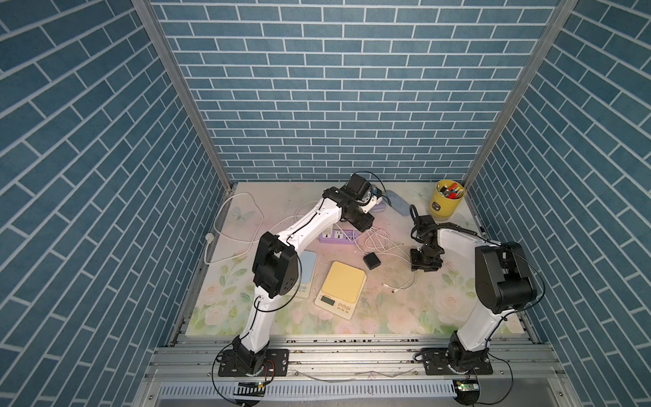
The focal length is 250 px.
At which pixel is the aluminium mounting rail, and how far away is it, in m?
(351, 354), 0.780 m
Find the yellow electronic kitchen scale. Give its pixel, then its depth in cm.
(338, 295), 86.2 cm
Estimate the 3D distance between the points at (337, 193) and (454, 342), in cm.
51.7
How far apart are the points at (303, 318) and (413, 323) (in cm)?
36.7
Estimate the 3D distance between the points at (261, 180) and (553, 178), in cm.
116.9
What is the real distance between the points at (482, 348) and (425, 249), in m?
0.30
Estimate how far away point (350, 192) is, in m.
0.72
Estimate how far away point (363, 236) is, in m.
1.03
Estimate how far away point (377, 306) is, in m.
0.87
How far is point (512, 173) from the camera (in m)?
0.95
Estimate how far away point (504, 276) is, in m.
0.52
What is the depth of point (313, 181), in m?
1.27
